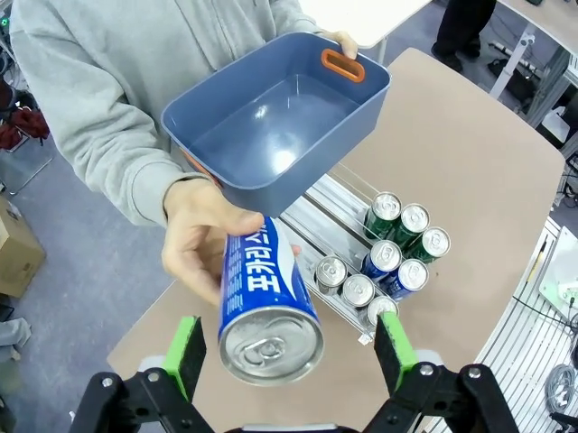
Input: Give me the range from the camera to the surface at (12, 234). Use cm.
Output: Its depth is about 136.1 cm.
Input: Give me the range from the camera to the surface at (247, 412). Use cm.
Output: Its depth is about 55.6 cm.
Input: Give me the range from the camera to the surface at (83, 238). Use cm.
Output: Its depth is about 167.1 cm.
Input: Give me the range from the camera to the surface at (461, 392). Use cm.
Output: Its depth is about 8.4 cm.
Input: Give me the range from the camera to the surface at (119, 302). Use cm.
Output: Its depth is about 153.1 cm.
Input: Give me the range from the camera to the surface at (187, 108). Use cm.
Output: Its depth is about 41.8 cm.
